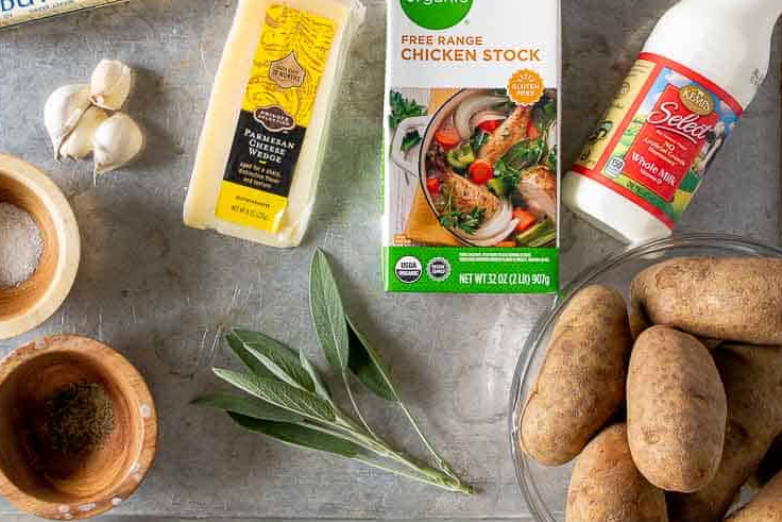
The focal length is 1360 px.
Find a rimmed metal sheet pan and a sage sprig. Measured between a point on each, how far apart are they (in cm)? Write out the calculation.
Rimmed metal sheet pan: at (250, 282), depth ≈ 69.9 cm
Sage sprig: at (309, 398), depth ≈ 67.4 cm
Difference across the image ≈ 6.5 cm
Depth difference = 69.9 - 67.4 = 2.5 cm
Distance = √(difference across the image² + depth difference²) = √(6.5² + 2.5²) = 7.0 cm
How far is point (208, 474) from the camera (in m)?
0.70
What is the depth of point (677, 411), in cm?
56.4
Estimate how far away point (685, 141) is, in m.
0.65
